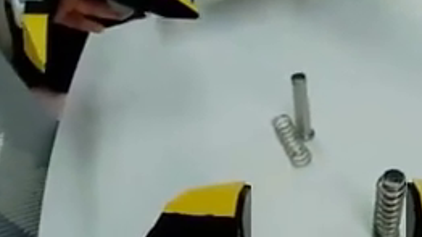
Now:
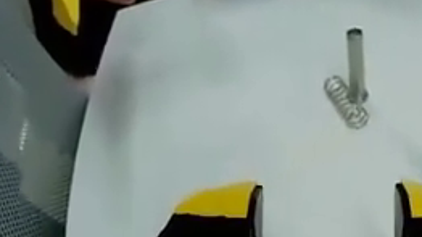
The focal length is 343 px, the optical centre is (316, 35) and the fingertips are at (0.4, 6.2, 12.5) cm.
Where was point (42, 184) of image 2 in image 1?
[17, 203]
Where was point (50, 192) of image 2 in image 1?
[24, 210]
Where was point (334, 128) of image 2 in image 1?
[281, 165]
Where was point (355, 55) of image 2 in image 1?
[299, 98]
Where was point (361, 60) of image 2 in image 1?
[306, 102]
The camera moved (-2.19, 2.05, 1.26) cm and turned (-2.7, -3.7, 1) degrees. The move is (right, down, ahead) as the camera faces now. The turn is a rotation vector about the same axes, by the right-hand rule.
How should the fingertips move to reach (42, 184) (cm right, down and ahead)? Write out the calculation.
In image 1: (17, 203)
Lens distortion: too large to triangulate
Depth ≈ 17.7 cm
Right of the camera ≈ -20.6 cm
Down from the camera ≈ 11.3 cm
From the fingertips = (right, down, depth) - fingertips = (-20.6, 11.3, 17.7) - (0.4, 6.2, 12.5) = (-21.0, 5.1, 5.2) cm
Between the fingers? no
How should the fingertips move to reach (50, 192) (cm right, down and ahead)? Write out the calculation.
In image 1: (24, 210)
Lens distortion: too large to triangulate
Depth ≈ 18.0 cm
Right of the camera ≈ -20.2 cm
Down from the camera ≈ 11.9 cm
From the fingertips = (right, down, depth) - fingertips = (-20.2, 11.9, 18.0) - (0.4, 6.2, 12.5) = (-20.6, 5.7, 5.5) cm
Between the fingers? no
